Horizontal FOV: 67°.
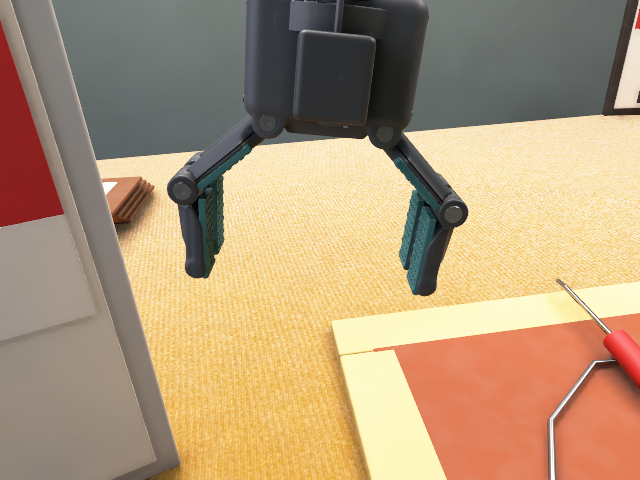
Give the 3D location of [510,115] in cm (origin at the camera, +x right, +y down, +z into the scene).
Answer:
(94.0, -61.5, 239.6)

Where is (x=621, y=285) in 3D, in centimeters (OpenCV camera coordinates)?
(51.7, 7.8, 83.2)

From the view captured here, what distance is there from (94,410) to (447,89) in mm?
2166

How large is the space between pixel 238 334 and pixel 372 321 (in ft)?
0.728

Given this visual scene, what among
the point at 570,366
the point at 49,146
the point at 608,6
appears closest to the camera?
the point at 49,146

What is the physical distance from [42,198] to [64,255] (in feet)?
0.179

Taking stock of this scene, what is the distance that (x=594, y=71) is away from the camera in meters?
2.351

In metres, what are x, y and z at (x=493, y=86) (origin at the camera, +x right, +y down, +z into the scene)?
(0.828, -0.732, 2.316)

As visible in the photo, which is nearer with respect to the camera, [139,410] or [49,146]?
[49,146]

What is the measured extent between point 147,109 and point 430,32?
1.303 metres

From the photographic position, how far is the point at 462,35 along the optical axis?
7.175ft

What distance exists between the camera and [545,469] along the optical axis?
536 millimetres

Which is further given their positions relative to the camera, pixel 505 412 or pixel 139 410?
pixel 505 412

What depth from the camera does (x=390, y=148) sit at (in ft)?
0.792

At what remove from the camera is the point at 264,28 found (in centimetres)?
21.1

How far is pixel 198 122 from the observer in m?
2.205

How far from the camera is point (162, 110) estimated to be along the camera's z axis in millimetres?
2159

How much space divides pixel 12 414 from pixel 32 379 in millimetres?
42

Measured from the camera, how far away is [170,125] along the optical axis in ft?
7.198

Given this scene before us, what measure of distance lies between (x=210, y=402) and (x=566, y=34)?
235.4cm

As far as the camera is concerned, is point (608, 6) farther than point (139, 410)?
Yes

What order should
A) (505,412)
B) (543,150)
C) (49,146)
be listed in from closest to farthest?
(49,146) < (505,412) < (543,150)

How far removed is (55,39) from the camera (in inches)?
14.15
